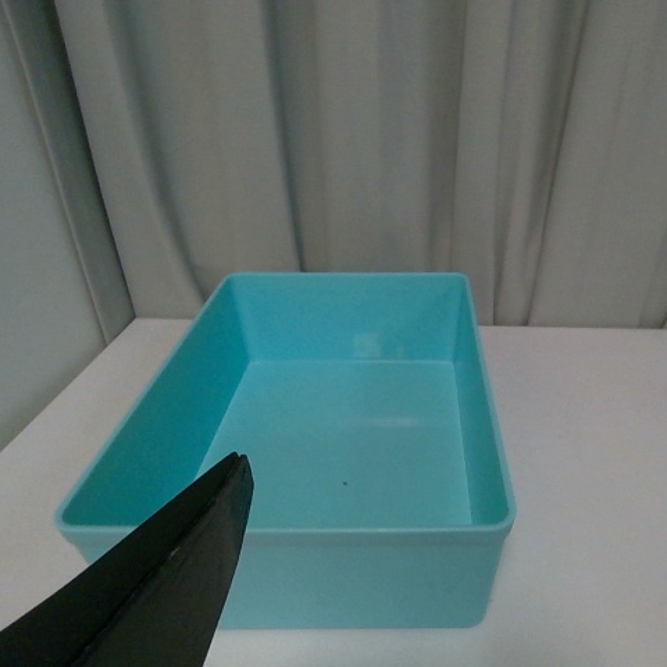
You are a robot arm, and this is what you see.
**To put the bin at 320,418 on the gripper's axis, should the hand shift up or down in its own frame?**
Down.

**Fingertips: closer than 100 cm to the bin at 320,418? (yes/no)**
Yes.

